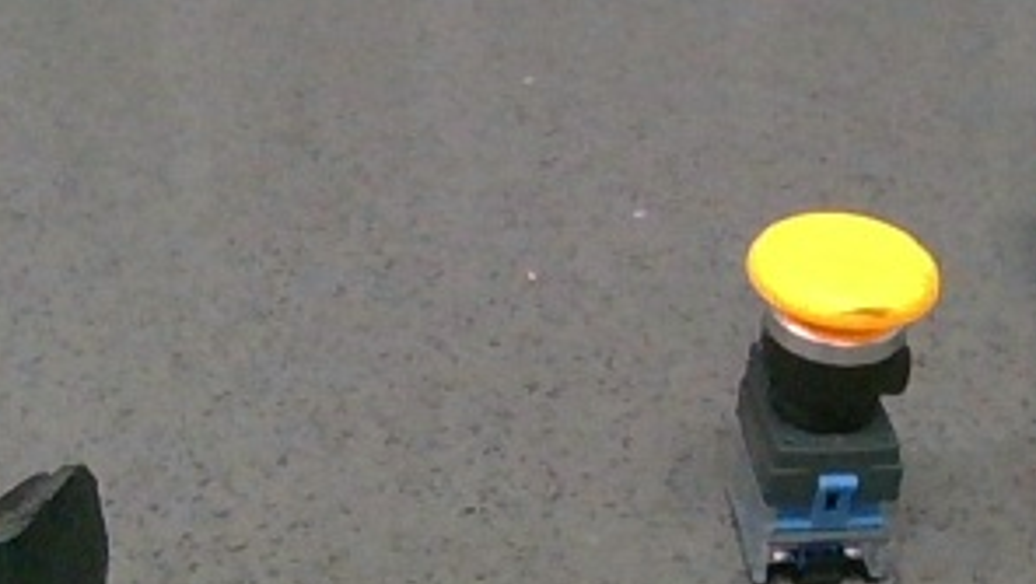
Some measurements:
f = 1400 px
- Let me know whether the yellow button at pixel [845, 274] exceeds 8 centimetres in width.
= no
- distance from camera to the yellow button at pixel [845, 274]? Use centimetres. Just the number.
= 28.1
